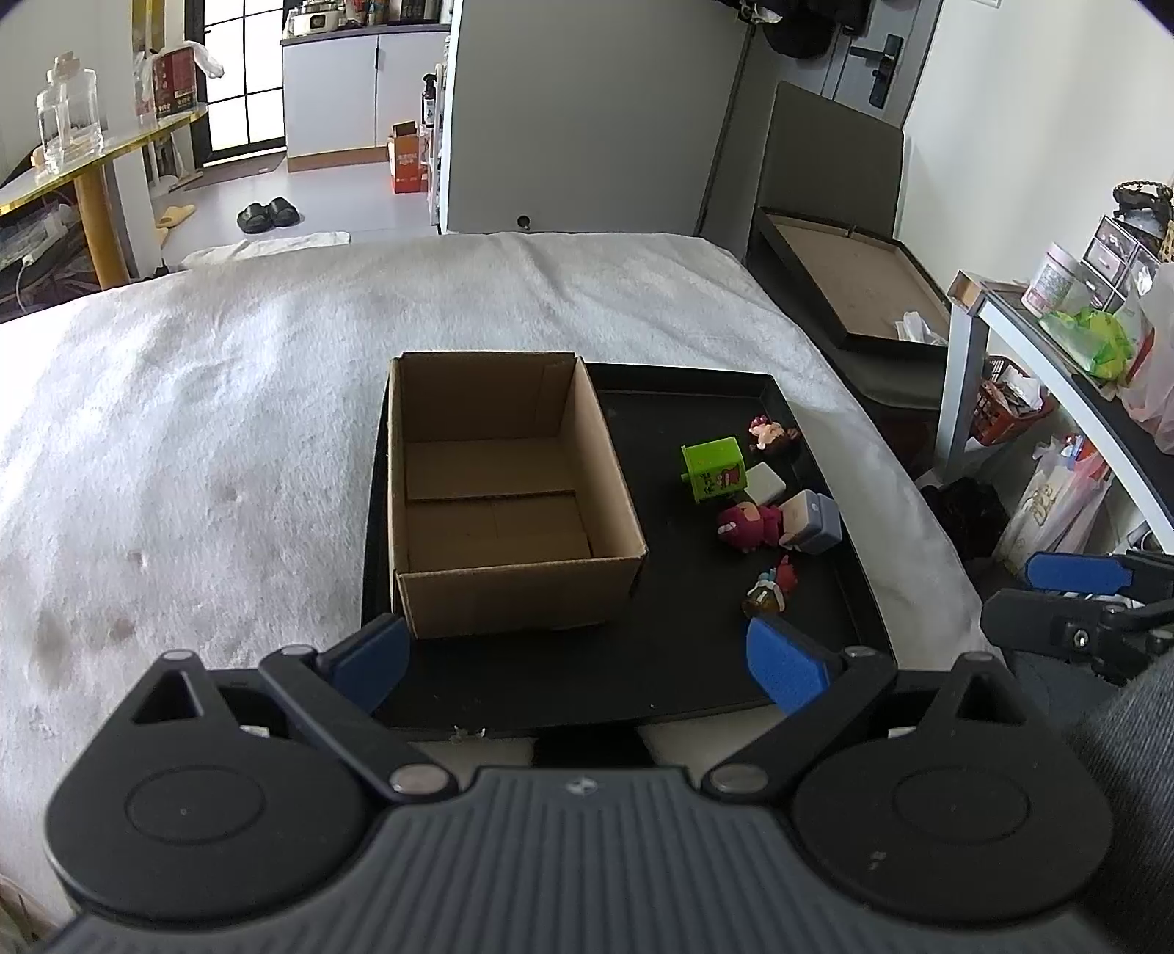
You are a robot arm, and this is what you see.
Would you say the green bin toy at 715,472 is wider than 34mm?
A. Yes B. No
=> A.
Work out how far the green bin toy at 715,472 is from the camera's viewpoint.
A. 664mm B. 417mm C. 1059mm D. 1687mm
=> B.
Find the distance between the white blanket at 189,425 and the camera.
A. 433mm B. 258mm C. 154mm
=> A.
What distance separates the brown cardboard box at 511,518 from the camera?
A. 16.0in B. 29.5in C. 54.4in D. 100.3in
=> A.
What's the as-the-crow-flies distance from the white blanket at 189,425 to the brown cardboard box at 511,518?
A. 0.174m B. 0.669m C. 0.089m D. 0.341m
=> D.
